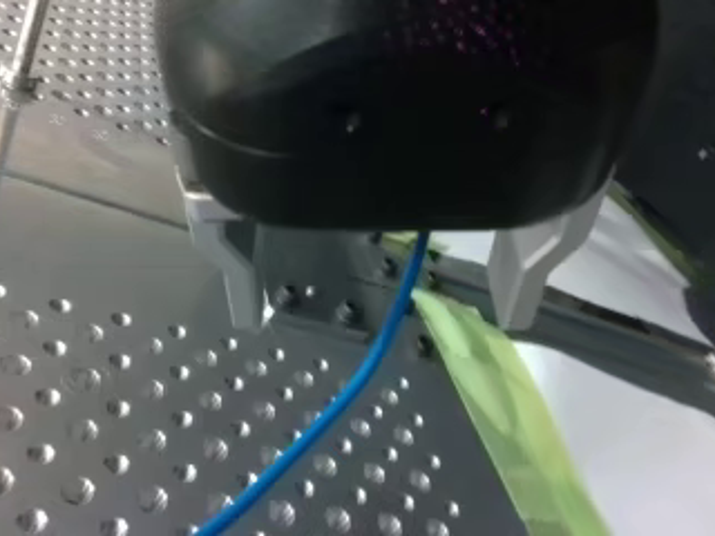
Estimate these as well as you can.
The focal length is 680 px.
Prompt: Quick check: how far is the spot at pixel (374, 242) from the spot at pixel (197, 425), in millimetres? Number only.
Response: 188

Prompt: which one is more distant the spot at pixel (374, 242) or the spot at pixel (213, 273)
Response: spot at pixel (374, 242)

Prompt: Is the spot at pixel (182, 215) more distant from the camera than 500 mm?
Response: no

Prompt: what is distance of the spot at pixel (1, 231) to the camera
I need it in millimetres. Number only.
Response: 234

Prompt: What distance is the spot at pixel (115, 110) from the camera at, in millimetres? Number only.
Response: 343

